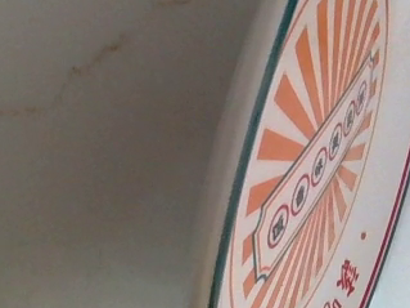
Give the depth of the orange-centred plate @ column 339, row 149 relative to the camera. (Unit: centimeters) It's 15cm away.
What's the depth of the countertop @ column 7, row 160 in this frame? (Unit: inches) 4in or so.
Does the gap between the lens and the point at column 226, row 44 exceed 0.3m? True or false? false
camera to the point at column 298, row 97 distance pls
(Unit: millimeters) It's about 119mm away.
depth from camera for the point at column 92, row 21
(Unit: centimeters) I'd estimate 11cm.
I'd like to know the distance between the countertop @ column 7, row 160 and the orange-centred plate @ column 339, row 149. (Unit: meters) Straight line: 0.10m.
